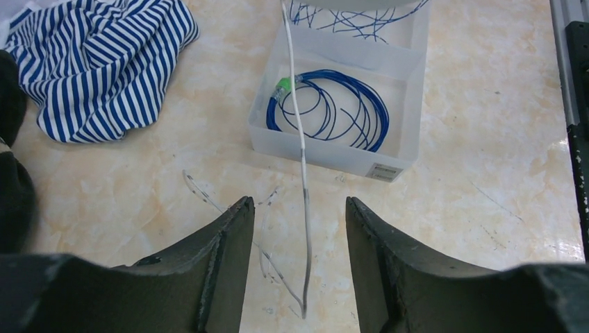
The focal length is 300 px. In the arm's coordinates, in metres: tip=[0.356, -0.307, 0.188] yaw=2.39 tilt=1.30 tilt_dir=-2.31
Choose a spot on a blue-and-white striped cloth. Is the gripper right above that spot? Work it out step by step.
Blue-and-white striped cloth: pixel (94, 50)
Spot straight below the gripper: (306, 255)
Gap right in the picture ≈ -0.240 m
Gap up in the picture ≈ 0.218 m
Picture right, in the arm's axes = (cos(yaw), sin(yaw)) = (cos(2.39), sin(2.39)) = (-0.731, 0.683)
Picture up, in the arm's axes = (-sin(yaw), cos(yaw)) = (-0.683, -0.731)
Move = gap right × picture right + gap up × picture up = -0.240 × (-0.731, 0.683) + 0.218 × (-0.683, -0.731) = (0.027, -0.323) m
Target = tip + move = (0.356, -0.307) + (0.027, -0.323) = (0.383, -0.630) m
Length of the move = √(0.027² + (-0.323)²) = 0.324 m
Lined up (within 0.02 m)? 0.324 ≥ 0.02, so no
